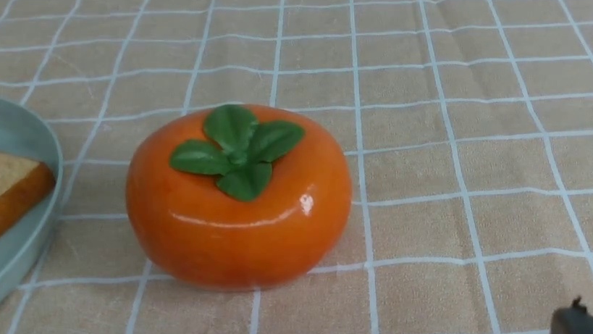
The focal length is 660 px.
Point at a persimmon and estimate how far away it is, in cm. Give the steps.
Location: (237, 203)
Edge pixels: (126, 196), (351, 196)
Size in pixels = 351 - 126 = 225 px
Physical size ~ 8.7 cm
Distance from the camera = focal length * physical size / size in pixels = 660 * 8.7 / 225 = 25.5 cm
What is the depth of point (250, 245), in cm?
24.1
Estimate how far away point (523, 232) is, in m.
0.297
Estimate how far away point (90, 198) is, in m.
0.322
